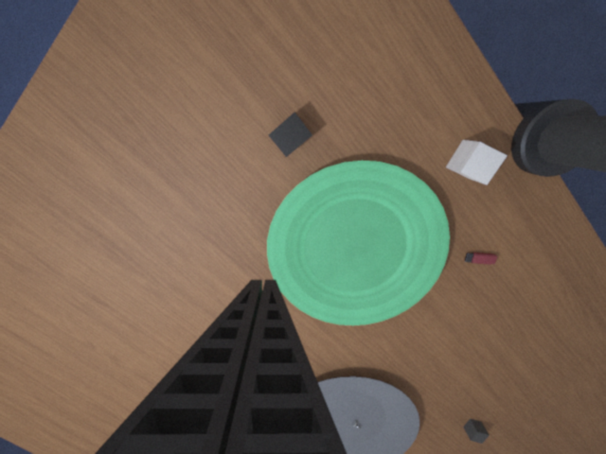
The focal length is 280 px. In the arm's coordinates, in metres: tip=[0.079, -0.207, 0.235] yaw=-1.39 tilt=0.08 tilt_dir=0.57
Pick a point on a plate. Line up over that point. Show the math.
Plate: pixel (358, 243)
Spot straight below the gripper: (296, 165)
Offset right in the image ≈ 0.092 m
Offset up in the image ≈ -0.109 m
Image right, in the arm's axes = (cos(yaw), sin(yaw)) = (cos(-1.39), sin(-1.39)) = (0.180, -0.984)
Image up, in the arm's axes = (-sin(yaw), cos(yaw)) = (0.984, 0.180)
Move = offset right × image right + offset up × image up = 0.092 × (0.180, -0.984) + (-0.109) × (0.984, 0.180) = (-0.091, -0.110) m
New position = tip + move = (0.079, -0.207) + (-0.091, -0.110) = (-0.012, -0.317) m
Distance to move = √((-0.091)² + (-0.110)²) = 0.143 m
Already lined up (within 0.02 m)? 0.143 ≥ 0.02, so no
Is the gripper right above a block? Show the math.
Block: pixel (290, 134)
Spot straight below the gripper: (296, 165)
Offset right in the image ≈ -0.006 m
Offset up in the image ≈ 0.039 m
Image right, in the arm's axes = (cos(yaw), sin(yaw)) = (cos(-1.39), sin(-1.39)) = (0.180, -0.984)
Image up, in the arm's axes = (-sin(yaw), cos(yaw)) = (0.984, 0.180)
Move = offset right × image right + offset up × image up = -0.006 × (0.180, -0.984) + 0.039 × (0.984, 0.180) = (0.037, 0.013) m
New position = tip + move = (0.079, -0.207) + (0.037, 0.013) = (0.116, -0.194) m
Distance to move = √(0.037² + 0.013²) = 0.039 m
Lined up (within 0.02 m)? 0.039 ≥ 0.02, so no
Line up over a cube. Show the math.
Cube: pixel (476, 161)
Spot straight below the gripper: (296, 165)
Offset right in the image ≈ 0.213 m
Offset up in the image ≈ 0.015 m
Image right, in the arm's axes = (cos(yaw), sin(yaw)) = (cos(-1.39), sin(-1.39)) = (0.180, -0.984)
Image up, in the arm's axes = (-sin(yaw), cos(yaw)) = (0.984, 0.180)
Move = offset right × image right + offset up × image up = 0.213 × (0.180, -0.984) + 0.015 × (0.984, 0.180) = (0.053, -0.207) m
New position = tip + move = (0.079, -0.207) + (0.053, -0.207) = (0.132, -0.414) m
Distance to move = √(0.053² + (-0.207)²) = 0.214 m
Already lined up (within 0.02 m)? 0.214 ≥ 0.02, so no
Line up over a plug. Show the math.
Plug: pixel (481, 258)
Spot straight below the gripper: (296, 165)
Offset right in the image ≈ 0.271 m
Offset up in the image ≈ -0.126 m
Image right, in the arm's axes = (cos(yaw), sin(yaw)) = (cos(-1.39), sin(-1.39)) = (0.180, -0.984)
Image up, in the arm's axes = (-sin(yaw), cos(yaw)) = (0.984, 0.180)
Move = offset right × image right + offset up × image up = 0.271 × (0.180, -0.984) + (-0.126) × (0.984, 0.180) = (-0.075, -0.289) m
New position = tip + move = (0.079, -0.207) + (-0.075, -0.289) = (0.004, -0.496) m
Distance to move = √((-0.075)² + (-0.289)²) = 0.299 m
Already lined up (within 0.02 m)? 0.299 ≥ 0.02, so no
